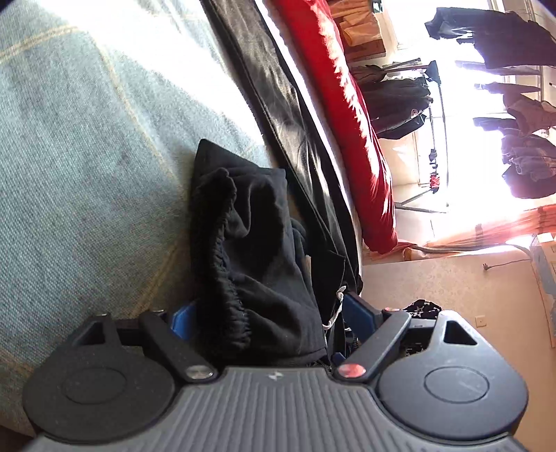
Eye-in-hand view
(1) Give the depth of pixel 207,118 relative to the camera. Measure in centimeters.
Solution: Approximately 20.0 centimeters
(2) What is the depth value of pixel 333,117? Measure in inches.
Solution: Approximately 26.9 inches
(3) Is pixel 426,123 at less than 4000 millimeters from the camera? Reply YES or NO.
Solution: YES
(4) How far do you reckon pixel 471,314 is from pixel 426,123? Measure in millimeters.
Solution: Approximately 1809 millimeters
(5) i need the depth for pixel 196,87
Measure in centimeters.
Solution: Approximately 18.9 centimeters
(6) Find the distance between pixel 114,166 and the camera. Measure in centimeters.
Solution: Approximately 11.9 centimeters
